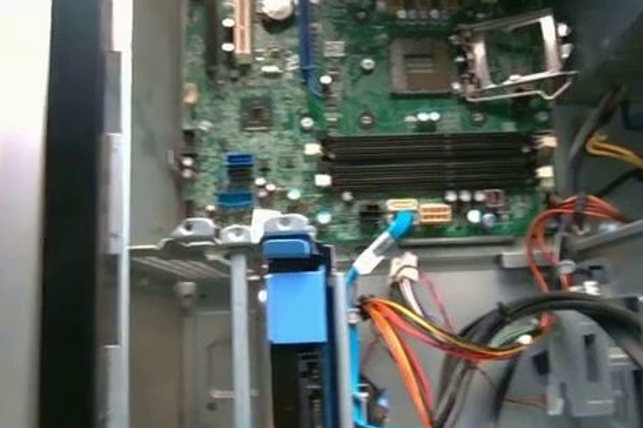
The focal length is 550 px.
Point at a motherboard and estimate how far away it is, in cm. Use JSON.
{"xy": [376, 52], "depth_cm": 36.9}
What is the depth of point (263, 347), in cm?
20.7
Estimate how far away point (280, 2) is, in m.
0.364
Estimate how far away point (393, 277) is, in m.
0.347
